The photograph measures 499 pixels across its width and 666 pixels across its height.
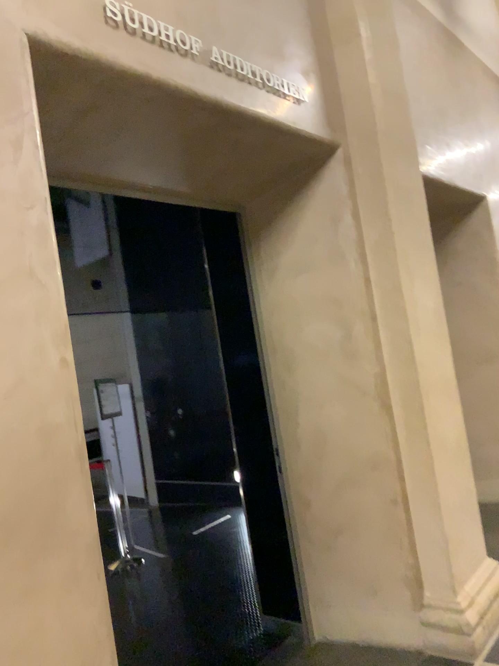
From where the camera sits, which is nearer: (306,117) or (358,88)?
(306,117)

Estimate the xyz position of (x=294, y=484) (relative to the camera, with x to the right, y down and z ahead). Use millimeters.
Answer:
(262, 912, 3182)

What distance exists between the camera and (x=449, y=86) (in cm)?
453

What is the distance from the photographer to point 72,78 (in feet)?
6.04

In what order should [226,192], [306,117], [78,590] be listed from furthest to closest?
[226,192], [306,117], [78,590]

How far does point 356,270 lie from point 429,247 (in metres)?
0.57

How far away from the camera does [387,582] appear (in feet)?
9.73

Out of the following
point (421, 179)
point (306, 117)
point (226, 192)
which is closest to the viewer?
point (306, 117)

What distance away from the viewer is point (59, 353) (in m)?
1.54

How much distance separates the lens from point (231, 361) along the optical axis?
339 cm

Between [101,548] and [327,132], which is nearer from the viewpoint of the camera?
[101,548]

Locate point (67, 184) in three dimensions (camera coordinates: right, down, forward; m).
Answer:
(-0.78, -0.61, 2.39)

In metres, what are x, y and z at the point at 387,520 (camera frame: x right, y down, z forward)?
(0.75, 1.04, 2.96)

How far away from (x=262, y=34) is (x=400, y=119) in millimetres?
1006

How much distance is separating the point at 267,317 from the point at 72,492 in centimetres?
189

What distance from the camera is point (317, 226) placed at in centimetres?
309

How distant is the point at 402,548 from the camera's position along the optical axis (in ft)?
9.66

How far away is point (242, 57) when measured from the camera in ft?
7.97

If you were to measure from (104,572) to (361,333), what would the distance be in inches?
74.2

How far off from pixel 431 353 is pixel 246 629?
1.96 metres

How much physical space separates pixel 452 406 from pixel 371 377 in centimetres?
58

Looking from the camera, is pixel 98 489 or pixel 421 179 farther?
pixel 421 179

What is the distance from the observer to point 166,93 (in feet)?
6.81
